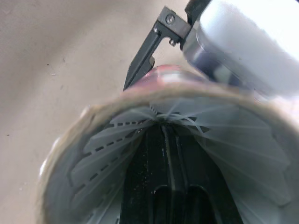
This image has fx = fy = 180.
Input: Range to the point at [59, 80]? Report lengths in cm.
Output: 16.0
Input: I want the one farther from the camera, the point at [242, 9] or the point at [99, 135].
Output: point at [99, 135]
Input: Give me the depth of the point at [108, 70]. Report lengths in cm.
Output: 17.6
Input: How far is the point at [173, 198] to the point at [242, 9]? Report lengths in cm.
Output: 5.4
Input: Is the gap between the camera and the point at [173, 198] smaller than 8 cm? (Y/N)
Output: Y.
Input: Find the distance between the point at [140, 10] and the camera. Report lengths in cm.
Output: 19.9
Input: If you stretched a string from the point at [59, 80] straight to the point at [99, 135], how long would it be? Report lengths in cm.
Output: 12.2
Input: How far away does the point at [153, 39] sit from the point where this was shot? Report lengths in cm.
Output: 11.4
